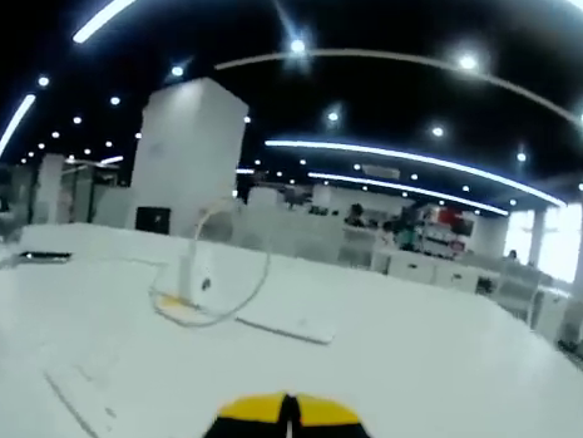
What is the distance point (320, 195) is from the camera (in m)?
5.32

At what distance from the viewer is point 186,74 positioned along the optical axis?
107.96 inches

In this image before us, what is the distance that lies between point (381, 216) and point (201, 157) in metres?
3.61

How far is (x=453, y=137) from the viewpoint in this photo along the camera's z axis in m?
3.42

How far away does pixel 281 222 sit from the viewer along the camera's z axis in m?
1.11

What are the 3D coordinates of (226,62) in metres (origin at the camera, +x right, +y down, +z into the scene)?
(-0.713, -1.848, 2.598)

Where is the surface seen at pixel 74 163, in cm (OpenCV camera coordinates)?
(-467.6, -151.2, 428.7)

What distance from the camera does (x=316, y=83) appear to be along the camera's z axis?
10.250 ft

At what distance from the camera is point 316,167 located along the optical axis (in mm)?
5420

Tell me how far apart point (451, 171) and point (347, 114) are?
8.456 ft

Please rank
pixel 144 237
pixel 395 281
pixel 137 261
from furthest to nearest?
pixel 144 237
pixel 395 281
pixel 137 261

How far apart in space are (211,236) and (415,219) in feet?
11.96

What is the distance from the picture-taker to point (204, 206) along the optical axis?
9.838 ft

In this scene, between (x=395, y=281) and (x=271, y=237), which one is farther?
(x=271, y=237)

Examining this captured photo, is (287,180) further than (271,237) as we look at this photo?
Yes

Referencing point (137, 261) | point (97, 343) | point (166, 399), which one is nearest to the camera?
point (166, 399)

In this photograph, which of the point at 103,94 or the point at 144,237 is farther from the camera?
the point at 103,94

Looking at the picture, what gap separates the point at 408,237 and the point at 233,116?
353.6 centimetres

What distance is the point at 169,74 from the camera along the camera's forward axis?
275.1 centimetres

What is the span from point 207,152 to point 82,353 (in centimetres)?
301.4

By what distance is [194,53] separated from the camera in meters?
2.43

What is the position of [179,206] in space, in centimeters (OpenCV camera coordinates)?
(-117.3, -16.8, 263.4)

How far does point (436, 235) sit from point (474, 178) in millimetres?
1587
